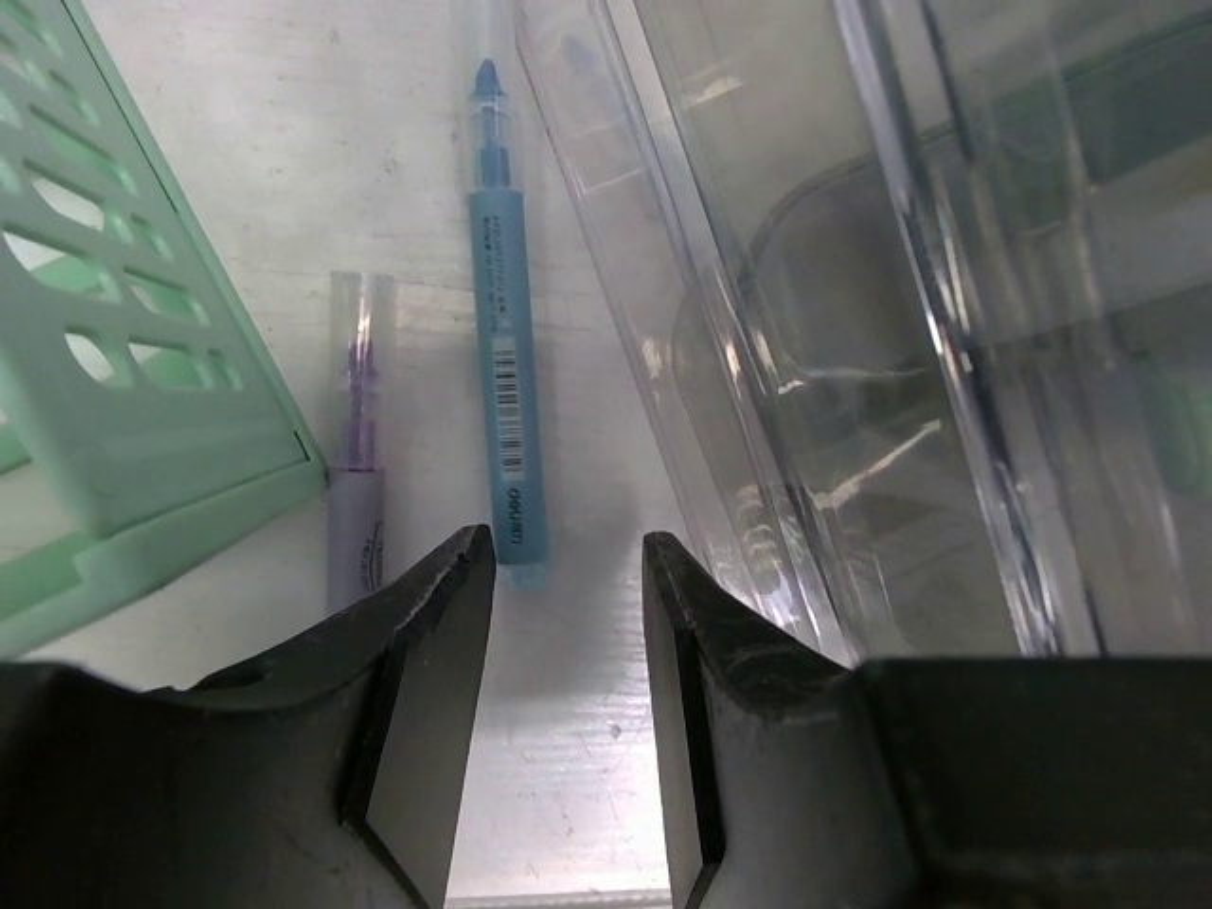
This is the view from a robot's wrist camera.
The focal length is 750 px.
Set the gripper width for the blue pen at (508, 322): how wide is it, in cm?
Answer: 1.1 centimetres
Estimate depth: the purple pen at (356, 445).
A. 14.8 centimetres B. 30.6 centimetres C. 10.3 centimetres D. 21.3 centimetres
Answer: A
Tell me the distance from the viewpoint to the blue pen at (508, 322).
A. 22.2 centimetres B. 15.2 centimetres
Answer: B
